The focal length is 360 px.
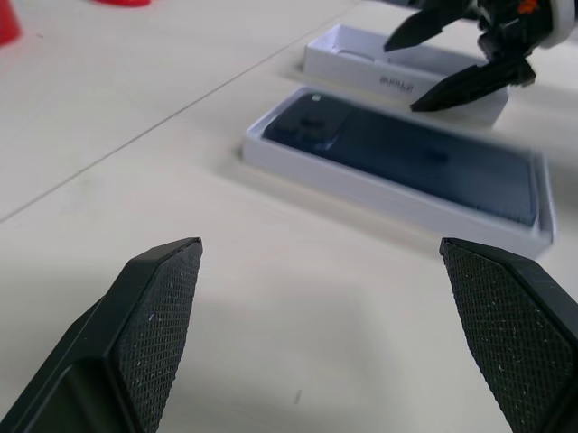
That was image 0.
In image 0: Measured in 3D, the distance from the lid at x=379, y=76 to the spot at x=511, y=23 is 0.10 metres.
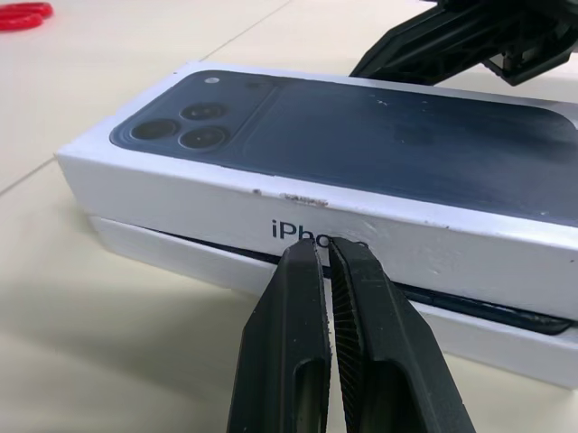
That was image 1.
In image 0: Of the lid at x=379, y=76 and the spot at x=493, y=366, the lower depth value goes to the spot at x=493, y=366.
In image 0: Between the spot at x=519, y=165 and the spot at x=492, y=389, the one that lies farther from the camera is the spot at x=519, y=165.
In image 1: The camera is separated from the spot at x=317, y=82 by 0.16 metres.
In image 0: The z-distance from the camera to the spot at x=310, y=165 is 0.20 metres.
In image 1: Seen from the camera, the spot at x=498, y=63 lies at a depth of 0.16 metres.
